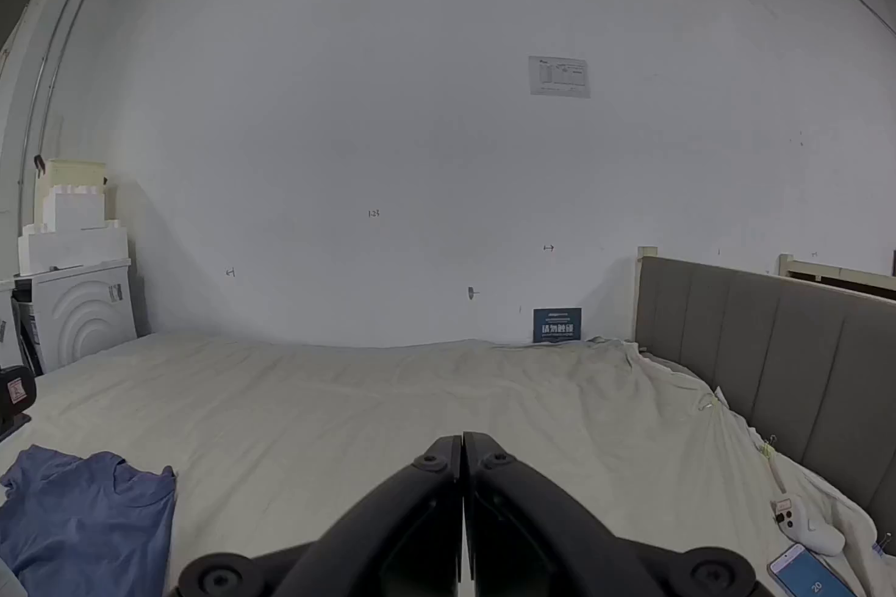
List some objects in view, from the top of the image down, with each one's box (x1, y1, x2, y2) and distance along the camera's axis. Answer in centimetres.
white paper notice: [528, 56, 590, 98], 108.7 cm
dark blue sign: [533, 308, 581, 343], 121.6 cm

